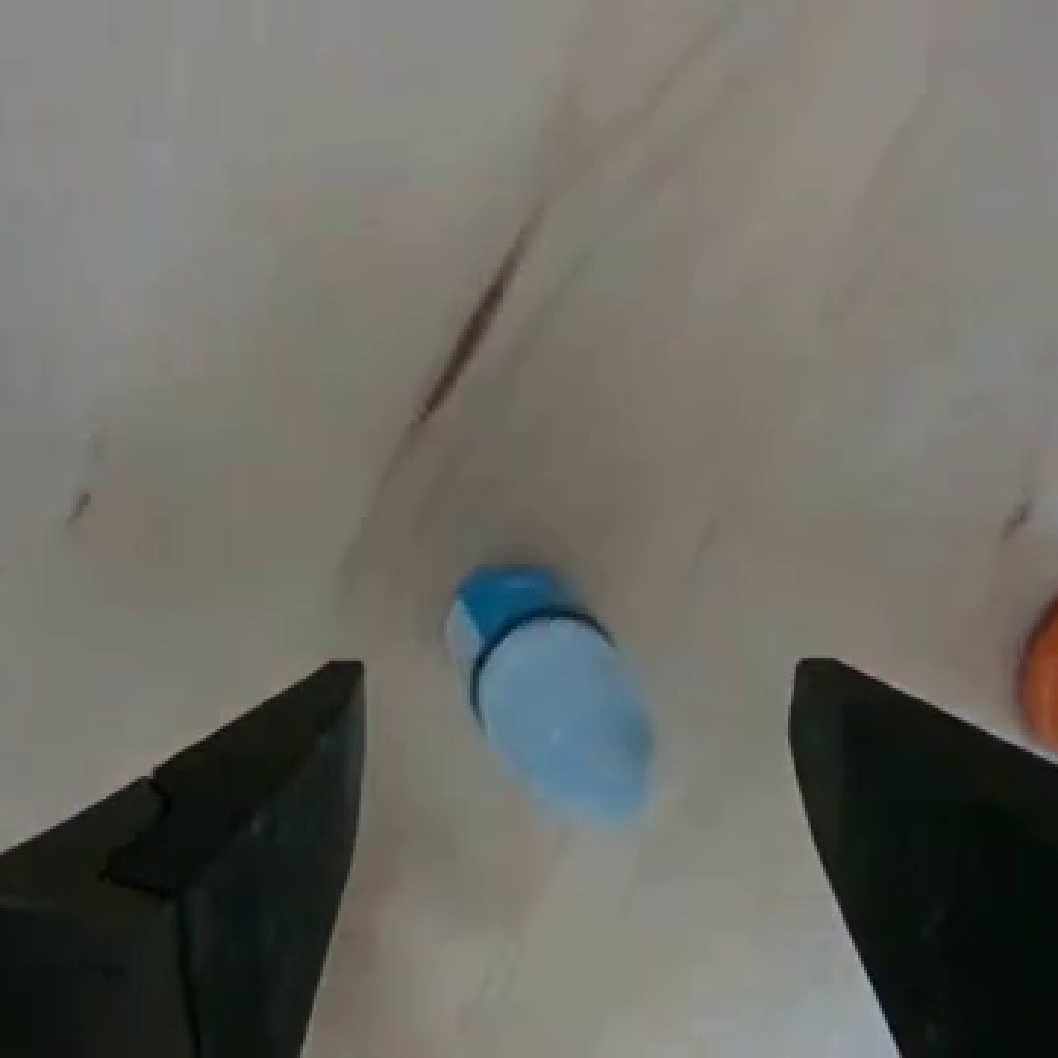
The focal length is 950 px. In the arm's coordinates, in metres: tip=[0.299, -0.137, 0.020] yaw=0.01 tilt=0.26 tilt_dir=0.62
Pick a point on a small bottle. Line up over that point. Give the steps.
Small bottle: pixel (551, 686)
Where the gripper would land: (551, 705)
Gap right in the picture: about -0.001 m
Gap up in the picture: about 0.003 m
Picture right, in the arm's axes = (cos(yaw), sin(yaw)) = (cos(0.01), sin(0.01)) = (1.000, 0.010)
Picture up, in the arm's axes = (-sin(yaw), cos(yaw)) = (-0.010, 1.000)
Move = gap right * picture right + gap up * picture up = -0.001 * (1.000, 0.010) + 0.003 * (-0.010, 1.000) = (-0.001, 0.003) m
Goal = tip + move = (0.299, -0.137) + (-0.001, 0.003) = (0.298, -0.134) m
Length of the move = sqrt((-0.001)^2 + 0.003^2) = 0.003 m
Lined up before the move (within 0.02 m)? 0.003 < 0.02, so yes
